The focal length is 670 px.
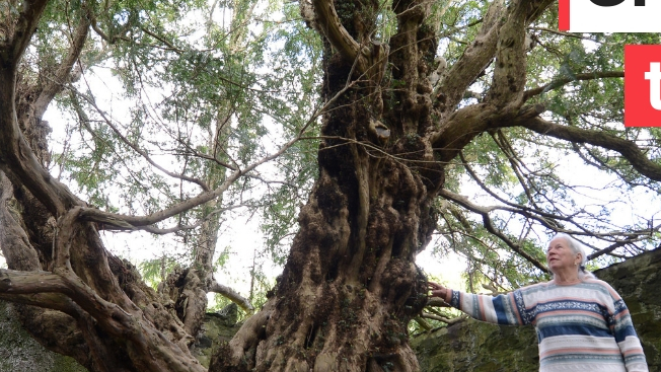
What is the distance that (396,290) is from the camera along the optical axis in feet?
15.1

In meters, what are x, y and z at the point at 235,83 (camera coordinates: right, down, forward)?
(-0.72, -0.76, 5.15)

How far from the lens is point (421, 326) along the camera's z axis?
6561 mm

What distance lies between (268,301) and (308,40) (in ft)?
8.07

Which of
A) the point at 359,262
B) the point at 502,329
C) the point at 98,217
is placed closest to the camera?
the point at 98,217

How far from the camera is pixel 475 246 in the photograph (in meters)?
6.88

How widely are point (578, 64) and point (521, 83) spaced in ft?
1.54

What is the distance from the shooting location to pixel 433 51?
5.41m

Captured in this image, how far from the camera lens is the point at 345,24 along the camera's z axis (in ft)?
15.9

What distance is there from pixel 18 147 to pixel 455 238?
4.39 metres

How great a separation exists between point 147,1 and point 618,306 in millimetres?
3950

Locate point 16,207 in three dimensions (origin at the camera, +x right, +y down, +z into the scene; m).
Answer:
(-2.44, 0.17, 5.22)

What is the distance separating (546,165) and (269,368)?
3.46 metres

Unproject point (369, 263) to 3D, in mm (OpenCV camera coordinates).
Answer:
(272, 543, 4648)

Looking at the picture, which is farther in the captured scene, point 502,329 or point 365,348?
point 502,329

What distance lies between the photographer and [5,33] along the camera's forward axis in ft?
12.3

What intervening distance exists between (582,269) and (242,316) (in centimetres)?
529

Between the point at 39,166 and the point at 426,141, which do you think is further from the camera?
the point at 426,141

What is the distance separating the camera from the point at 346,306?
4424 mm

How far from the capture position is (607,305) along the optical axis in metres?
3.72

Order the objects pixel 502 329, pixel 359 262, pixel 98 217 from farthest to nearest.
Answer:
pixel 502 329
pixel 359 262
pixel 98 217

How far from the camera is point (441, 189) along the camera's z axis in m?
5.40
